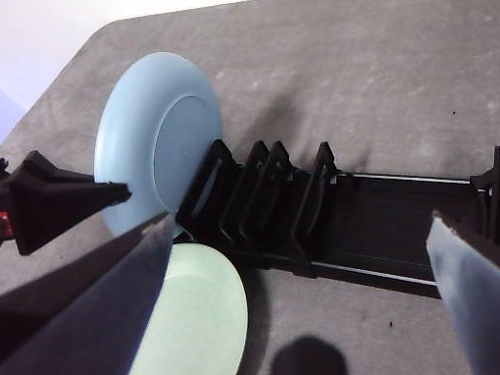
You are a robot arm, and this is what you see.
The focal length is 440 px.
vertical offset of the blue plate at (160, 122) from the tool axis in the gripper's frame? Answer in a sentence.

Move the gripper 58 millimeters down.

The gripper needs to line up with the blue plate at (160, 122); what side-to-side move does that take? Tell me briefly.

Looks like 126 millimeters to the left.

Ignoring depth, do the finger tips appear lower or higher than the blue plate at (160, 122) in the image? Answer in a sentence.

In the image, the finger tips appear lower than the blue plate at (160, 122).

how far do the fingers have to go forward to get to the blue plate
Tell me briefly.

Still 260 millimeters.

